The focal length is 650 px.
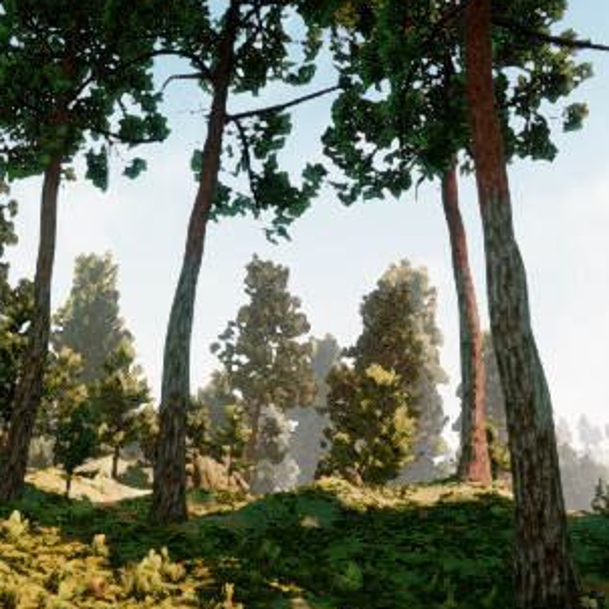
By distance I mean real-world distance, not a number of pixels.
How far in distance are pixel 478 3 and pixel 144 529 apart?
13.9m

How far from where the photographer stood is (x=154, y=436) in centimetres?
5118

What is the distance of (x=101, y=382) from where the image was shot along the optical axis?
46.6 m

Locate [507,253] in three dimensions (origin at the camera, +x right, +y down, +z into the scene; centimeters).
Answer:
(370, -97, 1301)

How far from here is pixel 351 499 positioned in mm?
20883

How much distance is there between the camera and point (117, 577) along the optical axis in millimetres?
9230

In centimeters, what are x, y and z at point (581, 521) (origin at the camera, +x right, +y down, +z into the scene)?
(676, 546, 1764)

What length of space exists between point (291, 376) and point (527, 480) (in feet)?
202

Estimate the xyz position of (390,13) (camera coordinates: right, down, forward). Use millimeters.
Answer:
(2131, -7766, 17750)

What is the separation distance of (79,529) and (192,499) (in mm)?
9060

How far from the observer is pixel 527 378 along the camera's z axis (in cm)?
1210

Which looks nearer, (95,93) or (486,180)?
(486,180)

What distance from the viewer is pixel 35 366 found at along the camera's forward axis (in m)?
16.4

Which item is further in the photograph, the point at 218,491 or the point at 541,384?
the point at 218,491

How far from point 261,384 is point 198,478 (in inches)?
944

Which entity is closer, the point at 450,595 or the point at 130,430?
the point at 450,595

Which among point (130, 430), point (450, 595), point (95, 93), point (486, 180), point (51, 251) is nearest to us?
point (450, 595)

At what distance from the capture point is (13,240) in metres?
59.8

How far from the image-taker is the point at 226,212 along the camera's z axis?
22.5 meters

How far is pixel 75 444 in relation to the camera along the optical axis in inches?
889

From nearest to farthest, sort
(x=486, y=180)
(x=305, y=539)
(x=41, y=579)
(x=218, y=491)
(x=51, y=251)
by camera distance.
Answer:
(x=41, y=579) → (x=486, y=180) → (x=305, y=539) → (x=51, y=251) → (x=218, y=491)

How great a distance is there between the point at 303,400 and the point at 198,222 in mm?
55679

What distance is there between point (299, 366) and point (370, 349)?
16.0 meters
